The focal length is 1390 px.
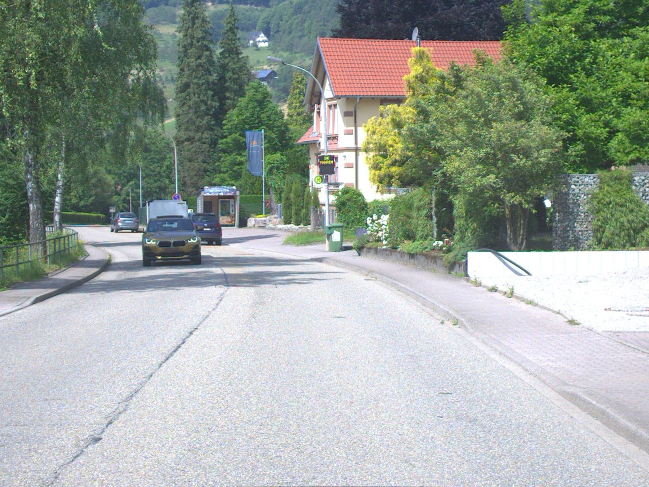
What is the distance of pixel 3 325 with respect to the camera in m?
20.5

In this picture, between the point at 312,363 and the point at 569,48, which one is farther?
the point at 569,48

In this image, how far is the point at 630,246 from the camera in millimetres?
30029

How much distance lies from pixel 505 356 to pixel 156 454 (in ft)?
23.6

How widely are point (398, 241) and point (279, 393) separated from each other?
3117 cm

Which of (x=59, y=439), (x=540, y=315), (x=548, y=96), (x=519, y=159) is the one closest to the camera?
(x=59, y=439)

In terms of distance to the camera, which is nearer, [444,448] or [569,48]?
[444,448]

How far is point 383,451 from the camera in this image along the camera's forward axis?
915 cm

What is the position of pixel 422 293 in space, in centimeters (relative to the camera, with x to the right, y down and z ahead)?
(189, 96, 2690)

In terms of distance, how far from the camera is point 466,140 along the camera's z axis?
30178 millimetres

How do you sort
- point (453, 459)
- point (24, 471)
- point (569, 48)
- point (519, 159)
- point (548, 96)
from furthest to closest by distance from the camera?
1. point (569, 48)
2. point (548, 96)
3. point (519, 159)
4. point (453, 459)
5. point (24, 471)

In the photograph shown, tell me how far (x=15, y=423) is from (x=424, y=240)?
3008 centimetres

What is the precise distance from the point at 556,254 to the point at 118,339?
13.7 m

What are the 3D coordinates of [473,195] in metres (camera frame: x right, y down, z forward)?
(3.19, -1.01, 29.61)

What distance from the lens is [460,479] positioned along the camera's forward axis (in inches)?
324

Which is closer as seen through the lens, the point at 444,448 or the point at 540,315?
the point at 444,448

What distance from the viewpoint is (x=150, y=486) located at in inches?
314

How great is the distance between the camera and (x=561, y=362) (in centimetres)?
1439

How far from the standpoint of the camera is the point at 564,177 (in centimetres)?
3063

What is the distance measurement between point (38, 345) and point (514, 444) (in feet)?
29.6

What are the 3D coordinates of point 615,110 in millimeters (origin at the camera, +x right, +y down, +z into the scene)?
(7850, -3539, 37427)

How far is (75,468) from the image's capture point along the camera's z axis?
844 centimetres

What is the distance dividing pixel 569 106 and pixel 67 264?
14179 mm
